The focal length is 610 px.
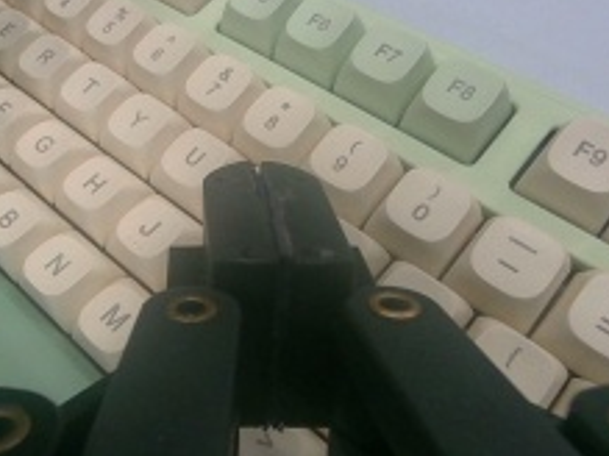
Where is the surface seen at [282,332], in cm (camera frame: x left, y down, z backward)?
(0.3, 1.4, -7.9)

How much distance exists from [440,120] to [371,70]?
20 mm

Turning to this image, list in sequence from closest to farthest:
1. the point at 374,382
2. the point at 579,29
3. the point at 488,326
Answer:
the point at 374,382
the point at 488,326
the point at 579,29

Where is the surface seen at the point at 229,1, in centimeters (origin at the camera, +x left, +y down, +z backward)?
(2.0, -5.9, -15.5)

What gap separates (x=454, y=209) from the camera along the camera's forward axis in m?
0.12

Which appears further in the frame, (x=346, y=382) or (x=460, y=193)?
(x=460, y=193)

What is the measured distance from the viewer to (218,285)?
0.08m

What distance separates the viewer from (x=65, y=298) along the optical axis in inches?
4.70

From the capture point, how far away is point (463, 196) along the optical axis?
0.409 ft

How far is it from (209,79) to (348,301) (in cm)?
8.6

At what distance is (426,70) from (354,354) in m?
0.09

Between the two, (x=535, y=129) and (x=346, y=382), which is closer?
(x=346, y=382)

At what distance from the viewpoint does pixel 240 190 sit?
0.09 m

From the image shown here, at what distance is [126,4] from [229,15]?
0.03 m

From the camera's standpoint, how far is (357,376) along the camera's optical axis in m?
0.07

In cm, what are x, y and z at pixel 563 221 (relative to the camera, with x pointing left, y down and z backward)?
(-5.1, -0.1, -13.0)

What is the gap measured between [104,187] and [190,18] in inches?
2.39

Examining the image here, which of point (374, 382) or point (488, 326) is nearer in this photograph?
point (374, 382)

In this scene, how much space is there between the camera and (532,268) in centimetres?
11.8

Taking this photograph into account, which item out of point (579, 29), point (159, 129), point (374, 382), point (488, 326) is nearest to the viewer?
point (374, 382)

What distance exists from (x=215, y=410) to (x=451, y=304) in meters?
0.07

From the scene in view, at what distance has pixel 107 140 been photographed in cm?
14.3

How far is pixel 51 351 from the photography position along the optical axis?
11.7cm
